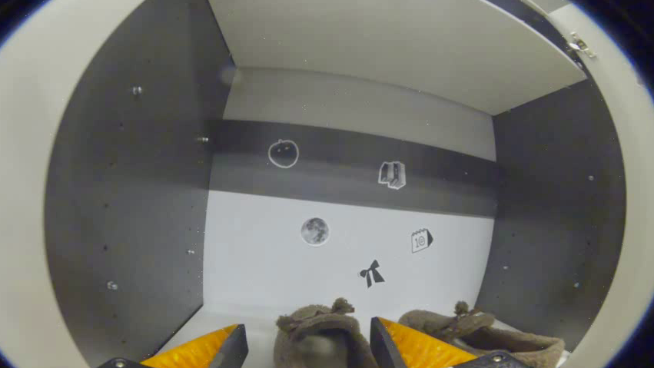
Give me the depth of the spot at pixel (x=302, y=260). Use a full sentence.

The spot at pixel (x=302, y=260) lies at roughly 34.3 centimetres from the camera.

How far away does the spot at pixel (x=334, y=27) sit from the point where this was shot? Use a full sentence.

The distance from the camera to the spot at pixel (x=334, y=27) is 27.9 centimetres.

The spot at pixel (x=423, y=365) closer than 20 centimetres to the lens?

yep

Kindly provide the distance between the spot at pixel (x=104, y=197) and the spot at pixel (x=133, y=286). Use a full sentence.

The distance separating the spot at pixel (x=104, y=197) and the spot at pixel (x=133, y=286) is roughly 9.6 centimetres.

Please tell me whether the spot at pixel (x=253, y=96) or the spot at pixel (x=184, y=148) is farther from the camera. Use a full sentence.

For the spot at pixel (x=253, y=96) versus the spot at pixel (x=184, y=148), the deeper object is the spot at pixel (x=253, y=96).

